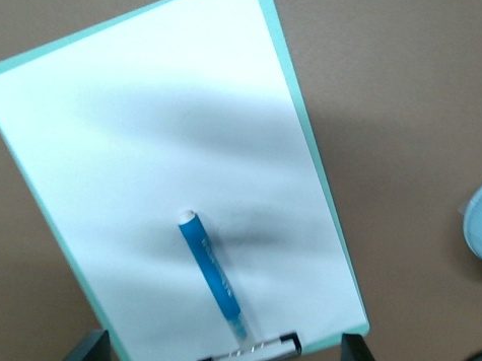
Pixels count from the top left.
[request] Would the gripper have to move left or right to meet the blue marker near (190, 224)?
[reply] left
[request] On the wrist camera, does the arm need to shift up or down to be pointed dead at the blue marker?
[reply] up
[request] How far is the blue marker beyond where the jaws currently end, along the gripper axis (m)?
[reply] 0.144
